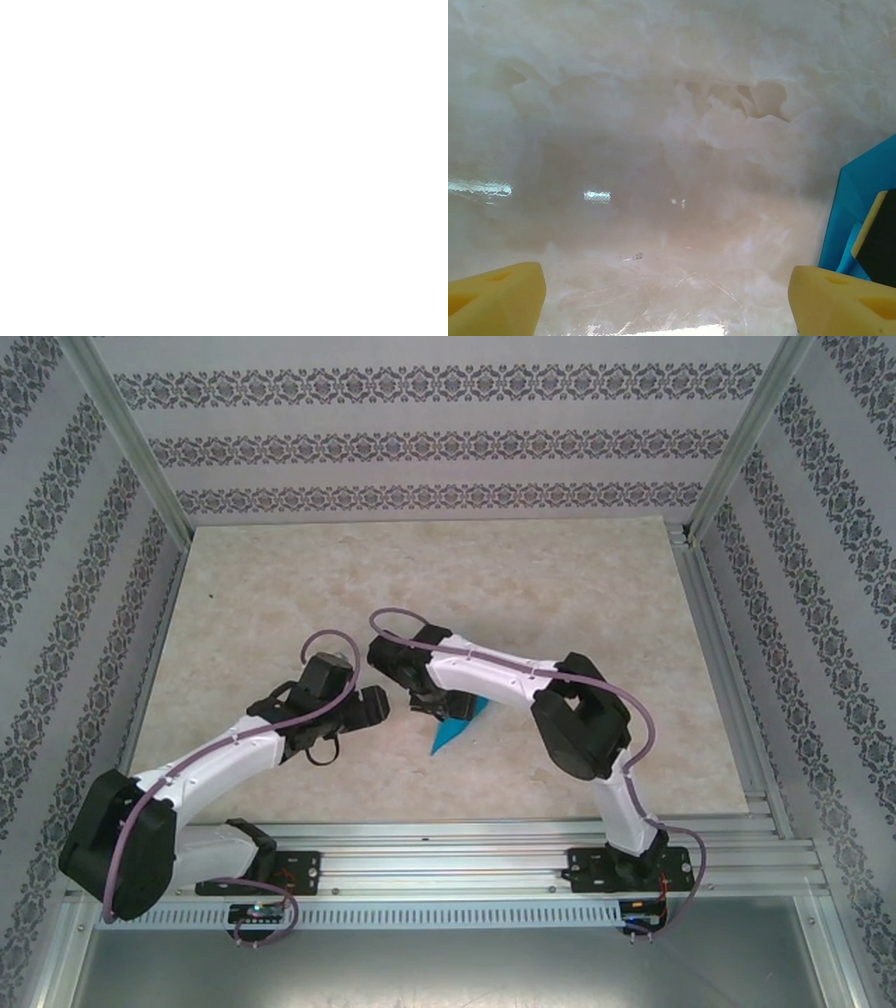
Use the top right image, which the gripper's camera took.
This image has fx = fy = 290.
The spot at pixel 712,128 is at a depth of 177 millimeters.
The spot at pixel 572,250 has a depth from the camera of 143 millimeters.
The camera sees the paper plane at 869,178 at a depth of 218 millimeters.
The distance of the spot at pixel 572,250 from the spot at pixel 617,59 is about 103 millimeters.
